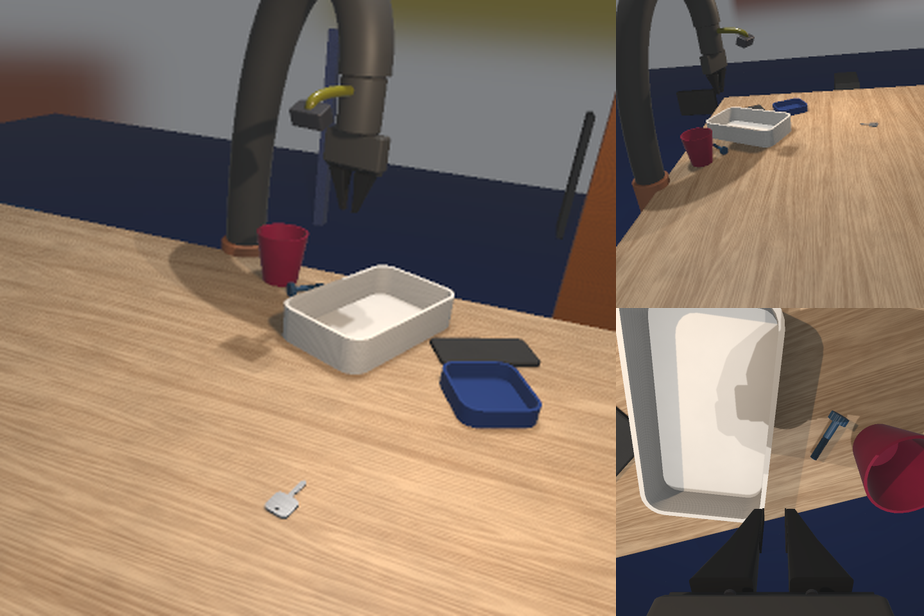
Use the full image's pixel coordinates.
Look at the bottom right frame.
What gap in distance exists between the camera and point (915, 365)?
258 millimetres

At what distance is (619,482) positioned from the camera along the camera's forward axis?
0.337 meters

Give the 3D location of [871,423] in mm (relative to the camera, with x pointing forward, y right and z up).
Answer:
(287, 127, 48)

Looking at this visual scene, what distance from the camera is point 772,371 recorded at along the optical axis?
26.4cm

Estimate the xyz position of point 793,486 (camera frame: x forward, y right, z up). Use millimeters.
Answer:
(329, 33, -34)

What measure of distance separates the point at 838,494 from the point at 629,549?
1.134ft

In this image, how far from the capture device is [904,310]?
0.777 feet

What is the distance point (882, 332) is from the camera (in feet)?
0.807

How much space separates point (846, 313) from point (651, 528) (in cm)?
39.0

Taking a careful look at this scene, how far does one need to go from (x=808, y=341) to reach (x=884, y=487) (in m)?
0.187

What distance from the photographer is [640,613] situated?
66.90 inches

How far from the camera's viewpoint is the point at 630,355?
227mm

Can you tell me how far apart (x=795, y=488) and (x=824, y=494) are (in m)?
0.043

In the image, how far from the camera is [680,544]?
1417mm

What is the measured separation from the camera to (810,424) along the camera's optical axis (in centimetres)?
29.1

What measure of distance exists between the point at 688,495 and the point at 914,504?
0.909 feet

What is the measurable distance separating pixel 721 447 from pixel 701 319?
0.143m

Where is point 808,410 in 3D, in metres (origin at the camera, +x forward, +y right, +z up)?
(0.284, 0.047, 0.063)
